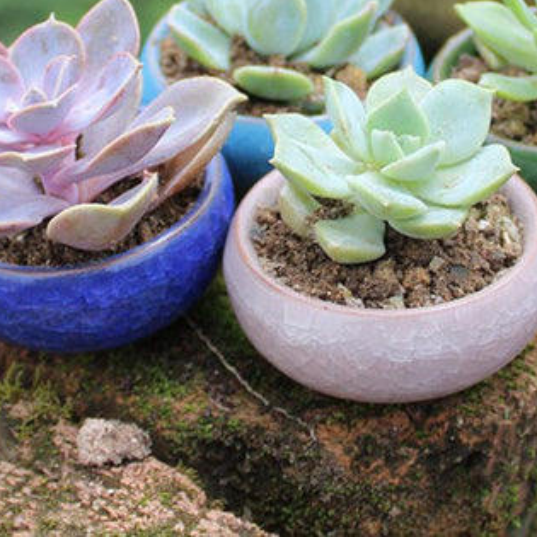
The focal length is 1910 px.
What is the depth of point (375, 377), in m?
0.468
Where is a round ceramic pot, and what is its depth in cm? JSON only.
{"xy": [391, 334], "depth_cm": 46.2}
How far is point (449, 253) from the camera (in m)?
0.485
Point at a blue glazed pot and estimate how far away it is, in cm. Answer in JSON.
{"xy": [91, 285], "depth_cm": 48.3}
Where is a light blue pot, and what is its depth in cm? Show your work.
Location: (248, 128)
Edge pixels: (142, 98), (425, 74)
Apparent span = √((425 - 142)² + (98 - 74)²) = 284 px
True span ≈ 7.9 cm
Depth = focal length × true span / apparent span = 1910 × 7.9 / 284 = 53.1 cm
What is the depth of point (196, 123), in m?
0.495
